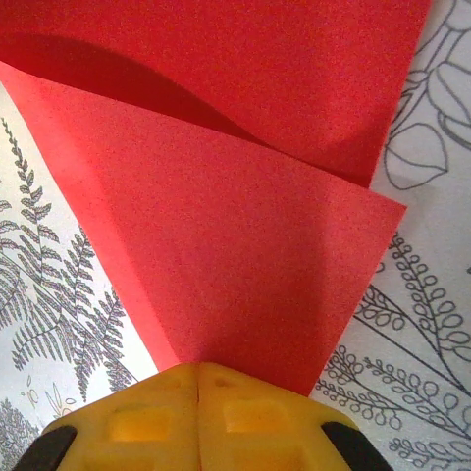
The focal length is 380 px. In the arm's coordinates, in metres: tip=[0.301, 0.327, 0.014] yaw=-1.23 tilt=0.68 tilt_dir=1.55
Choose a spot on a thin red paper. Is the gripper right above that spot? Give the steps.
Thin red paper: pixel (239, 252)
Going straight down, the gripper lands at: (202, 377)
Error right in the image: about 0.012 m
Error up in the image: about 0.035 m
Image right, in the arm's axes = (cos(yaw), sin(yaw)) = (cos(-1.23), sin(-1.23)) = (0.334, -0.942)
Image up, in the arm's axes = (-sin(yaw), cos(yaw)) = (0.942, 0.334)
Move = error right * image right + error up * image up = 0.012 * (0.334, -0.942) + 0.035 * (0.942, 0.334) = (0.037, 0.000) m
Target = tip + move = (0.301, 0.327) + (0.037, 0.000) = (0.338, 0.327) m
Distance to move = sqrt(0.037^2 + 0.000^2) = 0.037 m
Lined up (within 0.02 m)? 0.037 >= 0.02, so no
